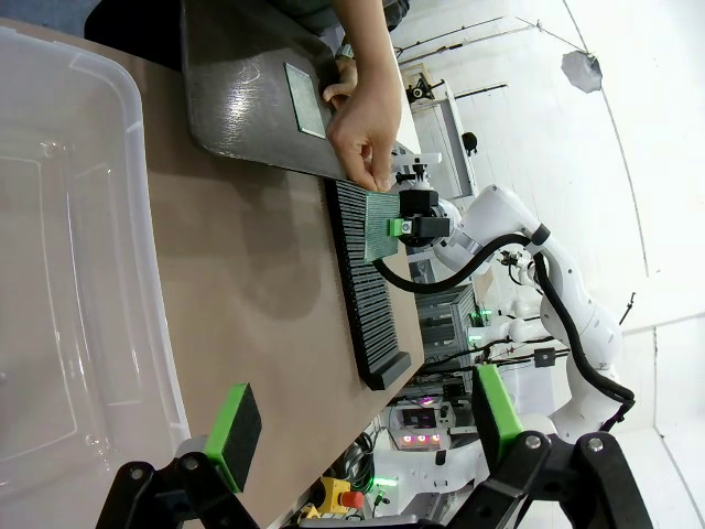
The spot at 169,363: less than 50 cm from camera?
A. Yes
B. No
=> A
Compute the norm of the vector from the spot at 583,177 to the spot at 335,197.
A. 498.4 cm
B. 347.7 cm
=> B
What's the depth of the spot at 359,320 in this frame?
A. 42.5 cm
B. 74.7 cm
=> B
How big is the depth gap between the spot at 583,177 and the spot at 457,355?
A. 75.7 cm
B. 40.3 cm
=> A
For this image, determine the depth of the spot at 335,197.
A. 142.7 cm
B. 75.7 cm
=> B
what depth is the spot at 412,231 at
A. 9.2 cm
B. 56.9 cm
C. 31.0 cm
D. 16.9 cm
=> B
